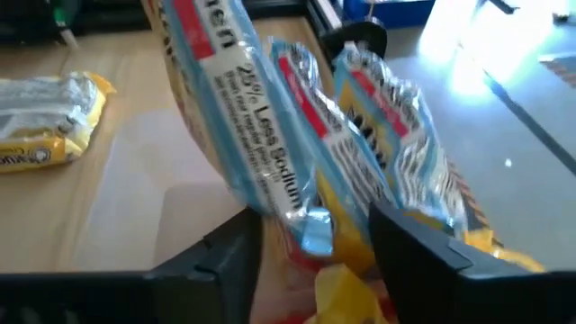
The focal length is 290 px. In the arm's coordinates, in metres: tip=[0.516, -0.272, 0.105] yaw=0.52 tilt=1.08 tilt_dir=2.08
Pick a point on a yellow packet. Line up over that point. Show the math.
Yellow packet: pixel (346, 288)
Where the gripper would land: (322, 211)
Gap right in the image ≈ 0.008 m
Gap up in the image ≈ -0.025 m
Image right, in the arm's axes = (cos(yaw), sin(yaw)) = (cos(0.52), sin(0.52)) = (0.868, 0.497)
Image up, in the arm's axes = (-sin(yaw), cos(yaw)) = (-0.497, 0.868)
Move = gap right × image right + gap up × image up = 0.008 × (0.868, 0.497) + (-0.025) × (-0.497, 0.868) = (0.019, -0.018) m
New position = tip + move = (0.516, -0.272) + (0.019, -0.018) = (0.535, -0.290) m
Length of the move = √(0.019² + (-0.018)²) = 0.026 m
Lined up before moving (within 0.02 m)? 0.026 ≥ 0.02, so no
